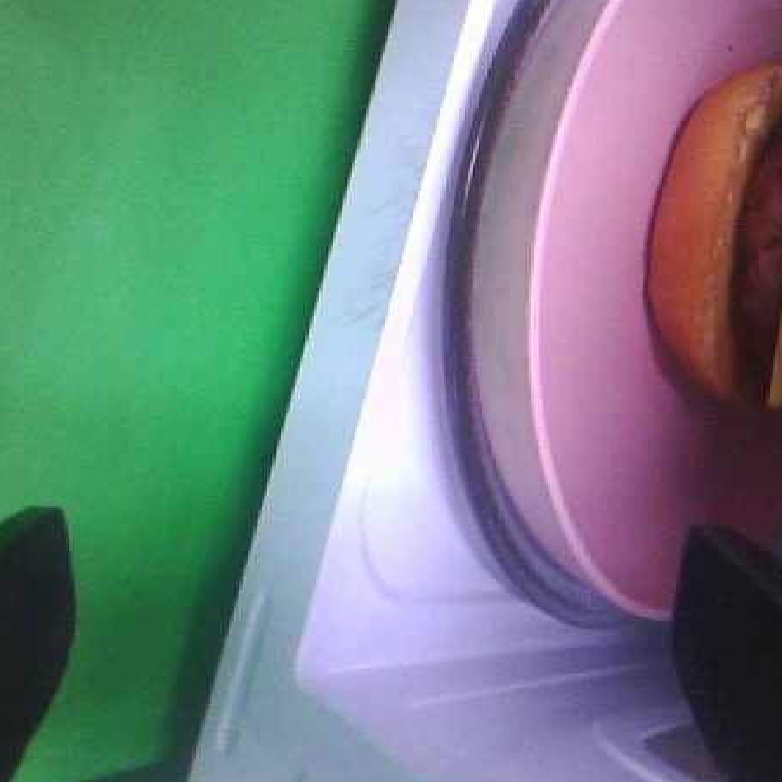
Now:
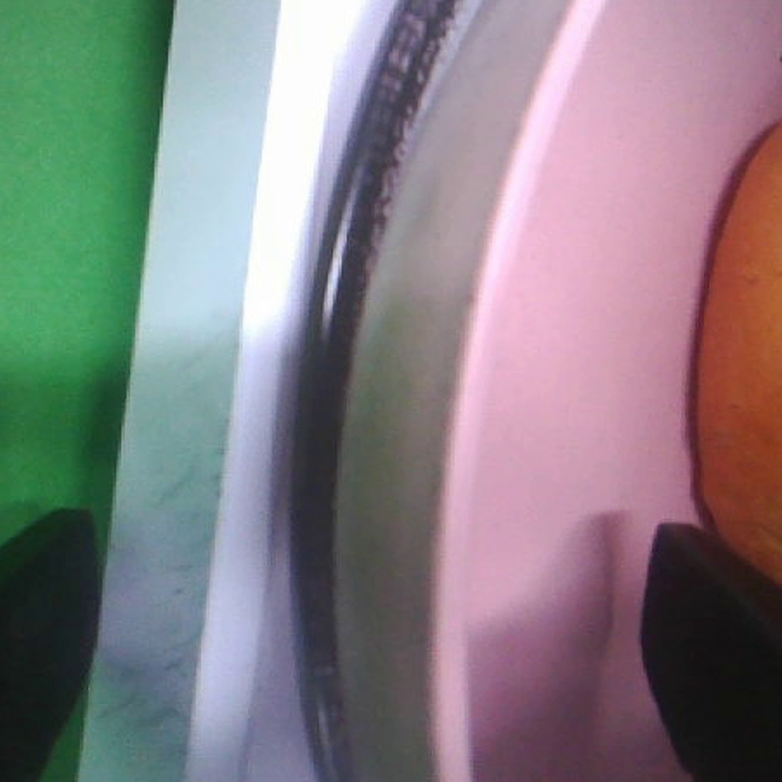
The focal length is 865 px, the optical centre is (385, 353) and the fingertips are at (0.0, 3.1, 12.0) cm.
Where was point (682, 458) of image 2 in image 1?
[641, 264]
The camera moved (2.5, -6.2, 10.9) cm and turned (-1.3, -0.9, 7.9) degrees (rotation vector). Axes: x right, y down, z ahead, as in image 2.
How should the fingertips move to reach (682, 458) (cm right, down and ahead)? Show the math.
Match in image 1: (641, 264)
Lens distortion: small
Without the rotation = (641, 264) rotated by (1.3, 0.9, -7.9) degrees = (640, 208)
Shift in y = 208 − 458 = -250 px
Pixels from centre = 208 − 353 = -145 px
Depth = (focal length × move down − pixels from centre × move ahead) ÷ shift = (865 × (-6.2) − (-145) × 10.9) ÷ (-250) = (-5363 − (-1580.5)) ÷ (-250) = -3782.5 ÷ (-250) = 15.1 cm
Right of the camera = (x − centre x) × depth ÷ focal length = (682 − 385) × 15.1 ÷ 865 = 5.2 cm
Down from the camera = (y − centre y) × depth ÷ focal length = (458 − 353) × 15.1 ÷ 865 = 1.8 cm
From the fingertips = (right, down, depth) − fingertips = (5.2, 1.8, 15.1) − (0.0, 3.1, 12.0) = (5.2, -1.3, 3.1) cm
Between the fingers? no
